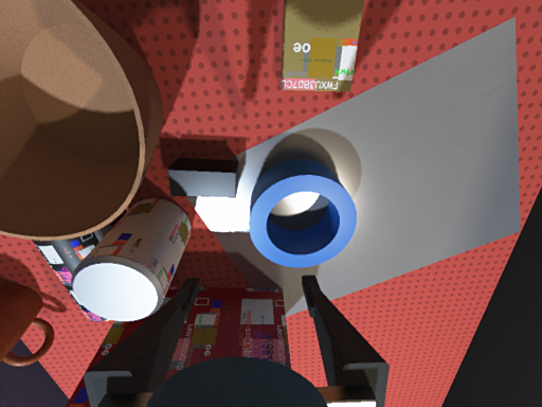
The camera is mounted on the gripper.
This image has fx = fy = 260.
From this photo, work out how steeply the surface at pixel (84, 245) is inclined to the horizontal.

Around 43°.

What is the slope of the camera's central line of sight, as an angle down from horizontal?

Around 62°.

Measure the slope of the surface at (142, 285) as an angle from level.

Around 0°.

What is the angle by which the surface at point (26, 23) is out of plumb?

Around 14°.

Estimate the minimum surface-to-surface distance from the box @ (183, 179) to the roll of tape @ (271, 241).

Around 2 centimetres.

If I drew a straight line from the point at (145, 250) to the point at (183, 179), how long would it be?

Around 7 centimetres.

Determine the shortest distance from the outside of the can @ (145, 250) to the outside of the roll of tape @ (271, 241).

Around 7 centimetres.

